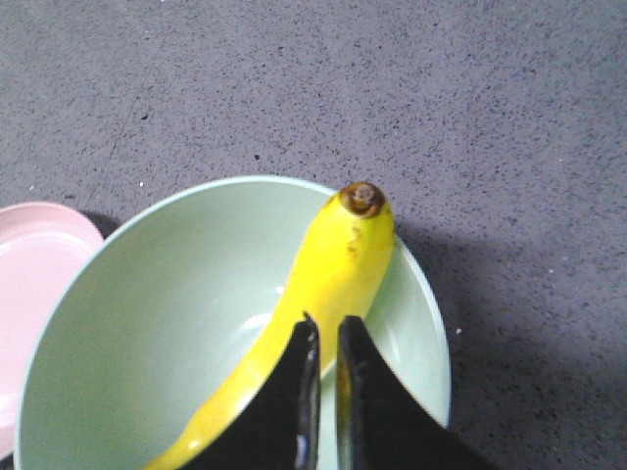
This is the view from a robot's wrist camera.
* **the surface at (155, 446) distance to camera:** 26.8 cm.
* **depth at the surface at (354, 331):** 10.4 cm.
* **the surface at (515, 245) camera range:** 30.4 cm.
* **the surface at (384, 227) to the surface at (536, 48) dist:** 26.4 cm.
